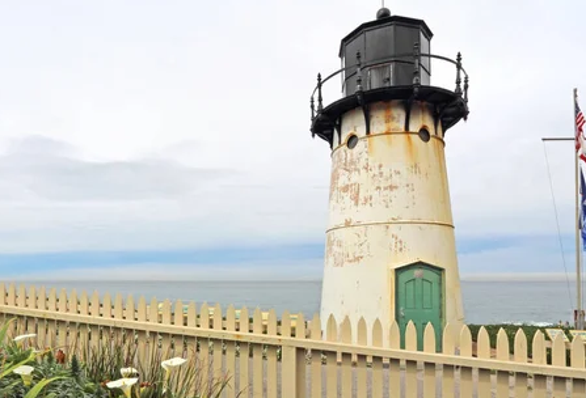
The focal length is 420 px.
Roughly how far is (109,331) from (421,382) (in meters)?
3.54

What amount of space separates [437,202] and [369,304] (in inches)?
111

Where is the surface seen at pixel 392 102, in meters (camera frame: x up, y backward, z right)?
(2.25, -10.11, 2.31)

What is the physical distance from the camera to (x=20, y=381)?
8.65 feet

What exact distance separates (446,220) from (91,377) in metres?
8.57

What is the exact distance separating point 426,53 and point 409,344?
990cm

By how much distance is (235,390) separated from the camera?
166 inches

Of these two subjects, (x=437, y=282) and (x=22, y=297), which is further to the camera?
(x=437, y=282)

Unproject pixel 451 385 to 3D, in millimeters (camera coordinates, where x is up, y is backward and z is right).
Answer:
(-1578, -3619, 1333)

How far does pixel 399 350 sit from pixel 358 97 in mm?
7217

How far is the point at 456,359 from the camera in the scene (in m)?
3.59

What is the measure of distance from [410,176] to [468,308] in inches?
2971

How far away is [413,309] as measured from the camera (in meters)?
9.47

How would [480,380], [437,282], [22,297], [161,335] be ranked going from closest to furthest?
[480,380] → [161,335] → [22,297] → [437,282]

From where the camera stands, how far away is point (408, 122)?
9.99 meters

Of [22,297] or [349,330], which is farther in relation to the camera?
[22,297]

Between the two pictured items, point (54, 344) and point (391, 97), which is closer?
point (54, 344)

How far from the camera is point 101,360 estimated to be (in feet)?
12.1

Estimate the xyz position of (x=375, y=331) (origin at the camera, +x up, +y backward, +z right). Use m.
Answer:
(-1.22, -3.89, 0.75)

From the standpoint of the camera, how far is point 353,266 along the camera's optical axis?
32.1 feet

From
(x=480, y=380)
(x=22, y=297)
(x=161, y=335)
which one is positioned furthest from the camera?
(x=22, y=297)

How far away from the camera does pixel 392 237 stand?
952 cm

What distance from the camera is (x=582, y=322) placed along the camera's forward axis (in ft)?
51.4
